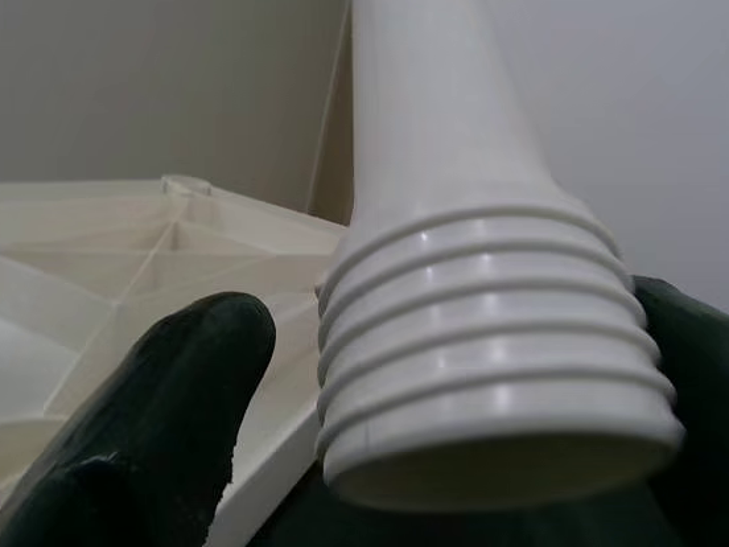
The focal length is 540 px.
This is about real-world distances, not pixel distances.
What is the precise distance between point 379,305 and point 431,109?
4.1cm

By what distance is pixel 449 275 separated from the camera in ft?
0.199

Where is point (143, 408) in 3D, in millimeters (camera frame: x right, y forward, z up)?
(-26, 64, -16)

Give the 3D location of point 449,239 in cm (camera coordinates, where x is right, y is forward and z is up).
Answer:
(1.0, 6.2, 0.4)

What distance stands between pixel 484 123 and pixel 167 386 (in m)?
0.060

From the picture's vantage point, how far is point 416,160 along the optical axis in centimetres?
7.9

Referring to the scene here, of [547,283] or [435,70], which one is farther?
[435,70]

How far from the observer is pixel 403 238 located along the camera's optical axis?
67 millimetres

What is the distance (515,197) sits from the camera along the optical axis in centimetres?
6.6

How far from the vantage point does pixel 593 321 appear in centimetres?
6.0

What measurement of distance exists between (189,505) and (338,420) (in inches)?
0.93

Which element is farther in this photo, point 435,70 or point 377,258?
point 435,70

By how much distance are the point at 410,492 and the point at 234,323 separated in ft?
0.122

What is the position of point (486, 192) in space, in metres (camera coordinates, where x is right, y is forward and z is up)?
(0.016, 0.067, 0.010)

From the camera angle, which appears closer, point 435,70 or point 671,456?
point 671,456

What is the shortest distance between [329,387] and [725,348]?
0.050 m

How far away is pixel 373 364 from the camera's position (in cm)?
6.1

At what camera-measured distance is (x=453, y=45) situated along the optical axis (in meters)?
0.102

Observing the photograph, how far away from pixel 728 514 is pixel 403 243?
0.166 ft

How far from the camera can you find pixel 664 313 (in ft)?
0.241

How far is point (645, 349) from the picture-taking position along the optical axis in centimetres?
6.5
